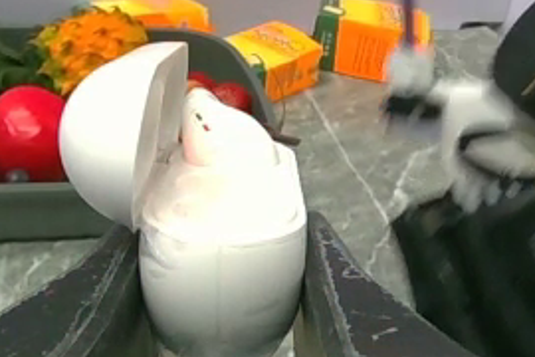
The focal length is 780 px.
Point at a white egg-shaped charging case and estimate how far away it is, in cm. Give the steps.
Location: (137, 118)
Opposite edges: (120, 58), (280, 341)
Size in the image = √((280 − 120)² + (341 − 58)²) = 325 px
Physical size ≈ 4.7 cm
Depth = focal length × physical size / size in the image = 780 × 4.7 / 325 = 11.3 cm
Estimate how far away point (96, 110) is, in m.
0.10
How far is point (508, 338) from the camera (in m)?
0.31
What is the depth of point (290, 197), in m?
0.12
